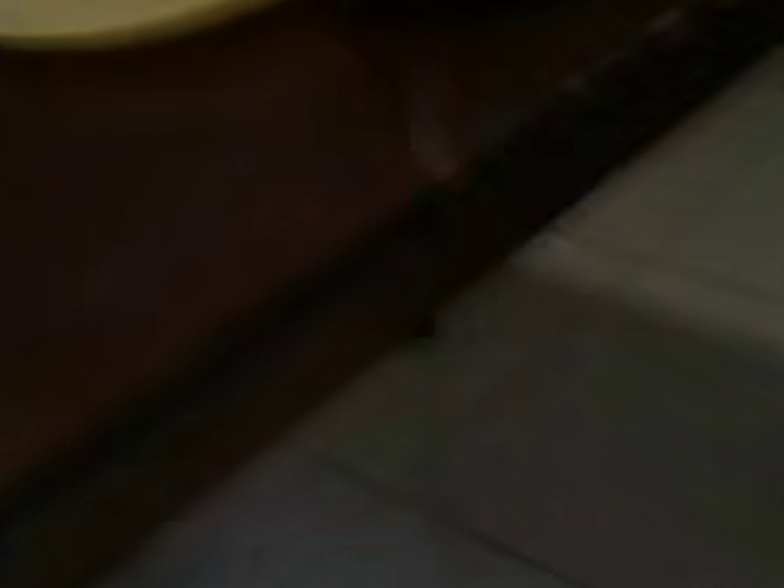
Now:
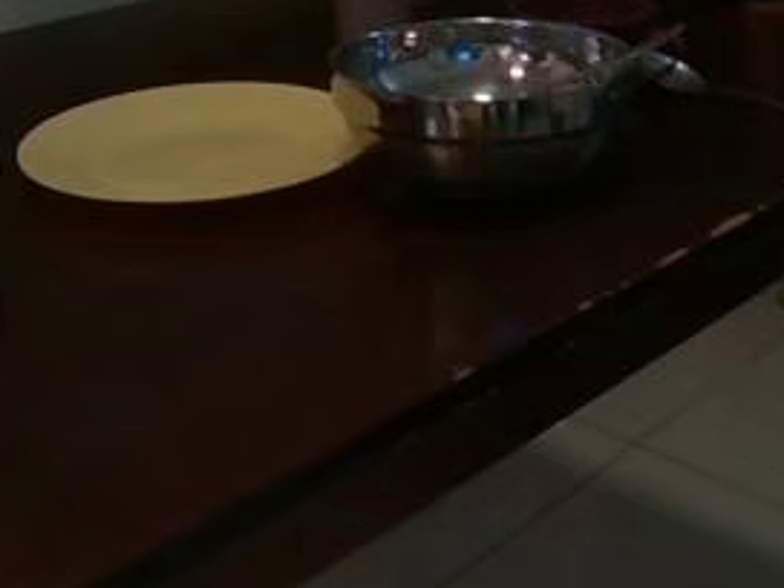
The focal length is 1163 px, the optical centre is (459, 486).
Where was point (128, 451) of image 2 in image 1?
[95, 295]
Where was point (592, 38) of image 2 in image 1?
out of view
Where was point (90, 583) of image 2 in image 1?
[68, 435]
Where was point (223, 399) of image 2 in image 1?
[191, 230]
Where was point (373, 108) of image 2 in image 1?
out of view
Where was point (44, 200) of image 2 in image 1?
out of view
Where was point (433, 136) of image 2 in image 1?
out of view
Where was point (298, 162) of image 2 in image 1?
out of view
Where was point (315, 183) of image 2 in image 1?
out of view
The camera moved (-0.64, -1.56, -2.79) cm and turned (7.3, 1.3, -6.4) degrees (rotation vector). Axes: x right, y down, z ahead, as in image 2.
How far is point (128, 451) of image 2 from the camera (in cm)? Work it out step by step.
Match in image 1: (95, 295)
Lens distortion: small
Without the rotation = (95, 295) rotated by (-7.3, -1.3, 6.4) degrees = (87, 403)
Parallax in y = 403 − 451 = -48 px
Pixels from centre = 403 − 486 = -83 px
Depth = (focal length × move down − pixels from centre × move ahead) ÷ parallax = (1163 × (-1.56) − (-83) × (-2.79)) ÷ (-48) = (-1814.28 − 231.57) ÷ (-48) = -2045.85 ÷ (-48) = 42.6 cm
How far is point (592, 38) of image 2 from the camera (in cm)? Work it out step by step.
Match in image 1: out of view, so can't triangulate
Depth by eye ≈ 65.2 cm
